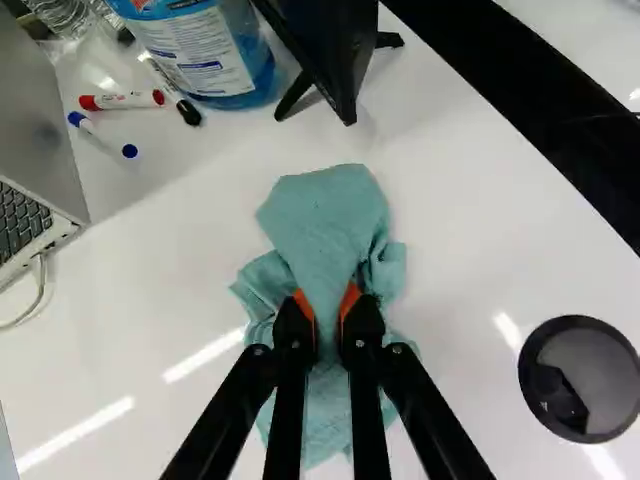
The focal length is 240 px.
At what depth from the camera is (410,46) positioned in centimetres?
25.0

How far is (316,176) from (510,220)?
16.7cm

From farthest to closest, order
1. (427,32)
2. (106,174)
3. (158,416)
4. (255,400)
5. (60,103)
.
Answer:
(60,103), (106,174), (427,32), (158,416), (255,400)

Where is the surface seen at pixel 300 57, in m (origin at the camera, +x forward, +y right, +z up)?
(0.199, -0.024, 0.162)

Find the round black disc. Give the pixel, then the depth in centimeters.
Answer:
[589,370], 16.9 centimeters

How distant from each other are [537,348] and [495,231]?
3.73 inches

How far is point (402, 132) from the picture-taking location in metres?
0.232

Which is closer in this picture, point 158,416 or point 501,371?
point 501,371

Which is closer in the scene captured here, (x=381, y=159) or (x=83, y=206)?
(x=381, y=159)

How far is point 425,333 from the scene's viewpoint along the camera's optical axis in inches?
7.62

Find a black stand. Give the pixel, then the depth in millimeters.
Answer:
(325, 39), 142 millimeters

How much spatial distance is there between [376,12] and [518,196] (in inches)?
7.19

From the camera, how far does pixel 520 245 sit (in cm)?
19.5

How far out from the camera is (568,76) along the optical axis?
0.711 ft

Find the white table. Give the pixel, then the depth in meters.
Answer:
(460, 251), 0.202 meters

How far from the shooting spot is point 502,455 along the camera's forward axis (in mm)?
169

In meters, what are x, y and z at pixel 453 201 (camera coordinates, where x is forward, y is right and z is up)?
(0.211, 0.110, 0.043)

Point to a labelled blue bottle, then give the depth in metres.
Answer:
(206, 55), 0.203 metres

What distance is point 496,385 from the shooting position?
179 mm

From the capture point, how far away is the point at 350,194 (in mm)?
173

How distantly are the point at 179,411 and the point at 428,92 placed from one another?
38.2 cm

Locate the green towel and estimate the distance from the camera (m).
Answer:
[325, 216], 0.163 m
